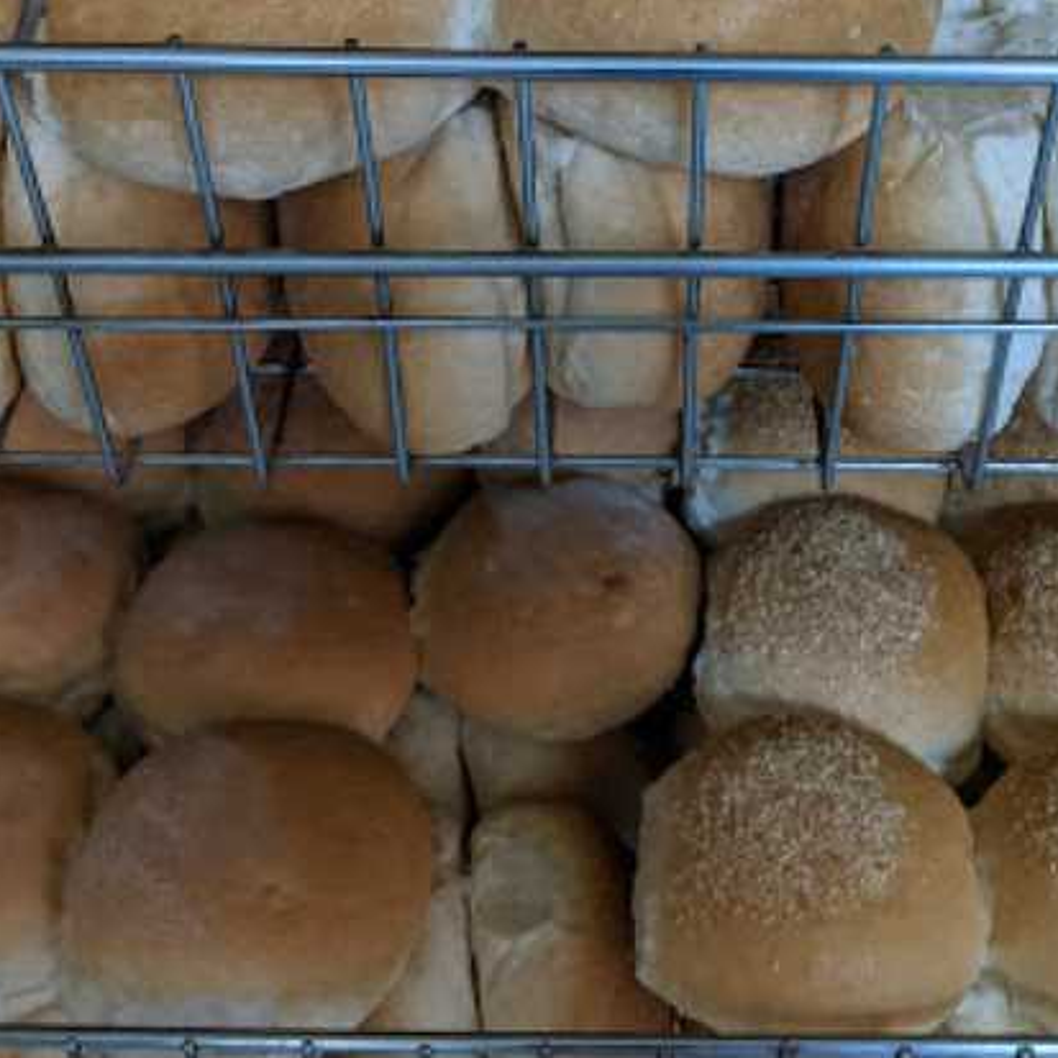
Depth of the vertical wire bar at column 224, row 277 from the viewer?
19.3 inches

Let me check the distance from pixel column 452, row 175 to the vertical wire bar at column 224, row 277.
2.2 inches

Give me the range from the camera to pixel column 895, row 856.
23.3 inches

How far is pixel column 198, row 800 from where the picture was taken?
23.7 inches

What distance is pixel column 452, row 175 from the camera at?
20.1 inches

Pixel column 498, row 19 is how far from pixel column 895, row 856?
9.4 inches

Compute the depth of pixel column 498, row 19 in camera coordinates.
19.6 inches

